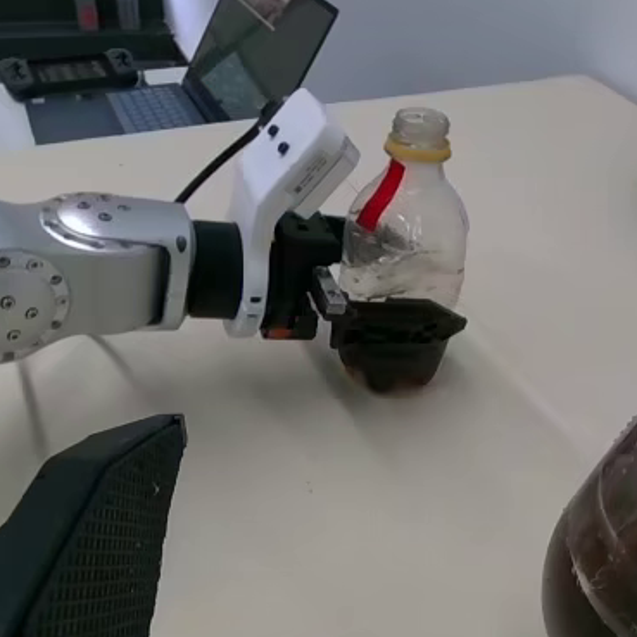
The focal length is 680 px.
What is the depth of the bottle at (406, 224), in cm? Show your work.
Real size ≈ 9.2 cm
Edges: (399, 298), (418, 107)
Size in the image = sqrt((418 - 399)^2 + (298 - 107)^2) = 192 px
Distance = focal length * real size / size in the image = 680 * 9.2 / 192 = 32.6 cm
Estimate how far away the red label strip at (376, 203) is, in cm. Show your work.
Real size ≈ 3.5 cm
Edges: (363, 228), (399, 164)
Size in the image = sqrt((399 - 363)^2 + (228 - 164)^2) = 73 px
Distance = focal length * real size / size in the image = 680 * 3.5 / 73 = 32.6 cm
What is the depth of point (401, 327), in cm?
35.7
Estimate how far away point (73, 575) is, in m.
0.07
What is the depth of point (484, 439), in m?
0.38
